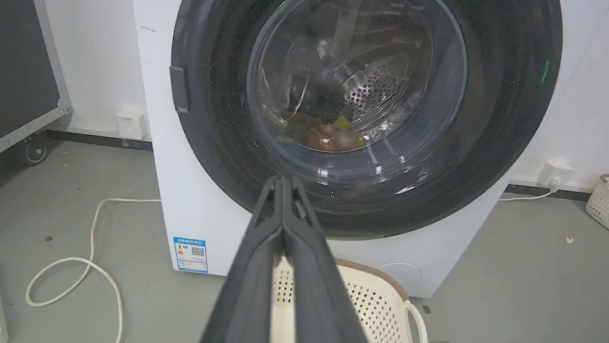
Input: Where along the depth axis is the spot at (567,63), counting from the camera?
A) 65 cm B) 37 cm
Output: B) 37 cm
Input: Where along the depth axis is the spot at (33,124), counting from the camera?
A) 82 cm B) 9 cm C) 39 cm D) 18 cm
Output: A) 82 cm
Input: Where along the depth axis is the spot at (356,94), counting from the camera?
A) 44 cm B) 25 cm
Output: A) 44 cm
